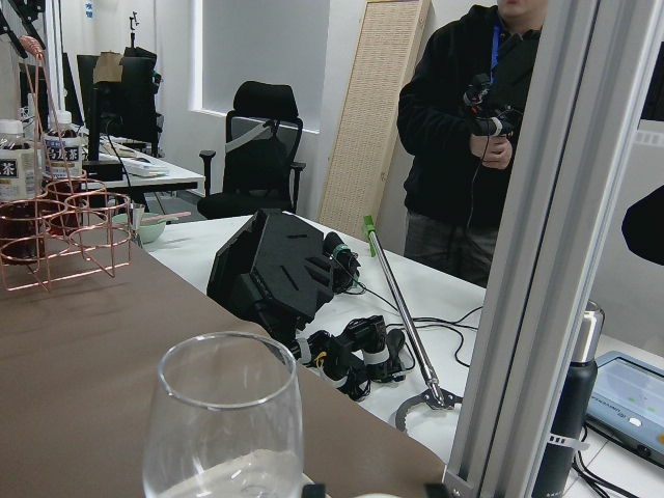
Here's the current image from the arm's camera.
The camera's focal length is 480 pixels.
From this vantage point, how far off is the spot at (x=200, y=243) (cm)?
128.3
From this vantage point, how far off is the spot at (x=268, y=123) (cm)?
313.3
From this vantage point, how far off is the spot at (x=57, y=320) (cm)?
63.5
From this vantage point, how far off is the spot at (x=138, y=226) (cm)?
115.9
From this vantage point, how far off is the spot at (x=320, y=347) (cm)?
76.8
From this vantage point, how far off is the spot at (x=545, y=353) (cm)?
33.2
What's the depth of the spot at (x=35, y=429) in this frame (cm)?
44.3
